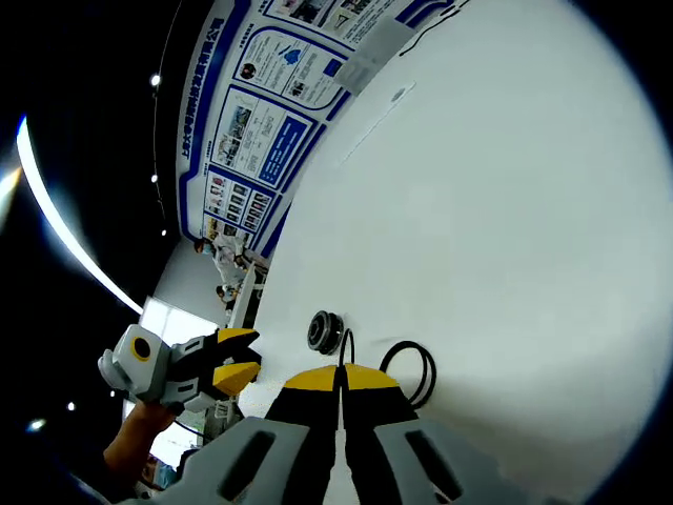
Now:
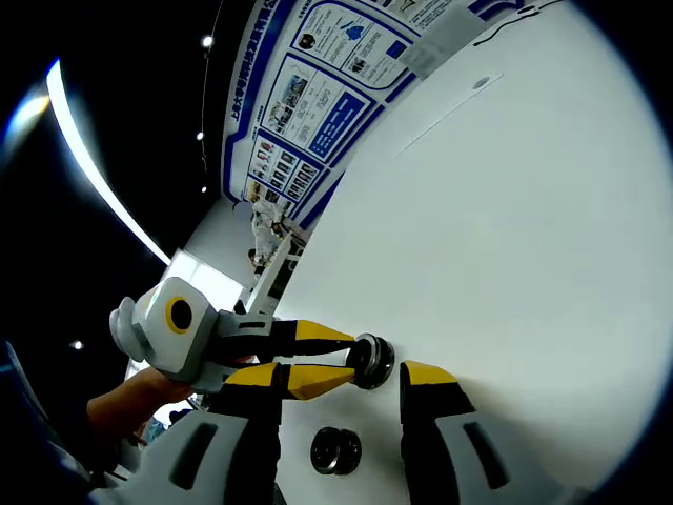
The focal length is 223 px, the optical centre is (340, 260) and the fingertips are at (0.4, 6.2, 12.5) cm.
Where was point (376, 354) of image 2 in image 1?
[327, 324]
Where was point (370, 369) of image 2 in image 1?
[325, 336]
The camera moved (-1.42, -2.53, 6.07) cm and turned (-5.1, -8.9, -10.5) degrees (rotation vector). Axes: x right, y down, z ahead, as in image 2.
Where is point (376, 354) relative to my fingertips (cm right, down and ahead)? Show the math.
Same point in image 1: (327, 324)
Lens distortion: too large to triangulate
Estimated depth ≈ 14.4 cm
Right of the camera ≈ 2.5 cm
Down from the camera ≈ 6.6 cm
Offset = (right, down, depth) − fingertips = (2.5, 6.6, 14.4) − (0.4, 6.2, 12.5) = (2.1, 0.4, 1.9) cm
Between the fingers? no
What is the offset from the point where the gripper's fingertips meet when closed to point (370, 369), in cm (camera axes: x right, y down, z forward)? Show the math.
Same point in image 1: (325, 336)
Lens distortion: too large to triangulate
Estimated depth ≈ 14.1 cm
Right of the camera ≈ 2.1 cm
Down from the camera ≈ 7.6 cm
Offset = (right, down, depth) − fingertips = (2.1, 7.6, 14.1) − (0.4, 6.2, 12.5) = (1.7, 1.4, 1.6) cm
Between the fingers? no
